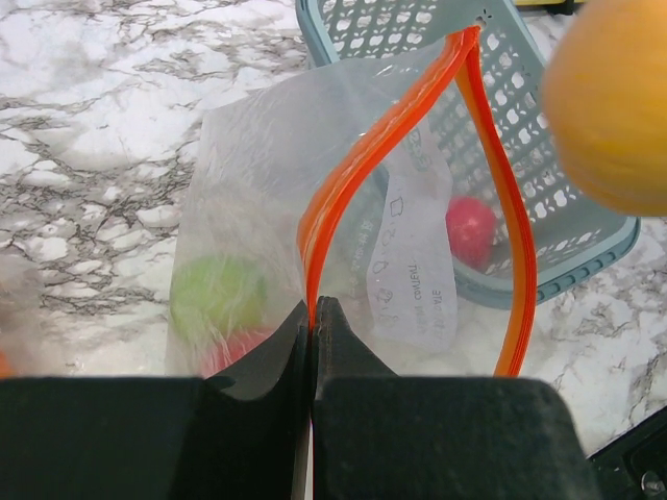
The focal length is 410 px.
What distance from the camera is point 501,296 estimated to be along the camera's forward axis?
243mm

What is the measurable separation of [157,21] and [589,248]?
0.48 m

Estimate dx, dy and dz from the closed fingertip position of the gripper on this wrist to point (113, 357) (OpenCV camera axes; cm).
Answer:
(-17.4, 6.4, 17.8)

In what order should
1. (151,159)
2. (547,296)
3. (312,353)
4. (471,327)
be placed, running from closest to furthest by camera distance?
1. (312,353)
2. (547,296)
3. (151,159)
4. (471,327)

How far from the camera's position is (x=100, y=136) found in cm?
38.6

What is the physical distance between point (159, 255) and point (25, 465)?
361 mm

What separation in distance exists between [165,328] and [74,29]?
1.077 feet

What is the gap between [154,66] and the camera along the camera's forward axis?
0.43m

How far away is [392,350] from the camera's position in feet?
1.29

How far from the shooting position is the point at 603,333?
0.47m

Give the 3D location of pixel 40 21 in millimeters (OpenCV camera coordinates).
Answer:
(-301, -237, 409)

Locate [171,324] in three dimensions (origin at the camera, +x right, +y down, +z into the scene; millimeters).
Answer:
(-138, 57, 339)

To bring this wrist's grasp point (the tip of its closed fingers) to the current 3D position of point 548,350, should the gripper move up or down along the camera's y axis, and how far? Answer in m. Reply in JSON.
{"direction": "down", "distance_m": 0.085}

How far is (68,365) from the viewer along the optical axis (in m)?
0.32

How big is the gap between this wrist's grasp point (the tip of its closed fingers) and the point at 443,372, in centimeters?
29.3

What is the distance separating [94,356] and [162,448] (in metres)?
0.35

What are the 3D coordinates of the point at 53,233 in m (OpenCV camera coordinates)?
(-0.243, -0.019, 0.346)

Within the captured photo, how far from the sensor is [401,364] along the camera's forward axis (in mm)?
392

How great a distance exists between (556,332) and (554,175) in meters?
0.19

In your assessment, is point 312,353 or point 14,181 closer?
point 312,353

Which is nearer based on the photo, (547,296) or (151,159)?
(547,296)

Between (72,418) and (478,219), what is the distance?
398 mm

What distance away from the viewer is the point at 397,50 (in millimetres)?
418

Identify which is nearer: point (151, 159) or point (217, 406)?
point (217, 406)

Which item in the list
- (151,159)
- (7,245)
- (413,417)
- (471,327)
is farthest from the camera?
(471,327)

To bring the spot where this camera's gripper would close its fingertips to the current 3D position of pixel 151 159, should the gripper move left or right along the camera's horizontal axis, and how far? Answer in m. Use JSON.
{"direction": "left", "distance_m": 0.172}

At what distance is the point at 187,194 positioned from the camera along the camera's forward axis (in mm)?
385
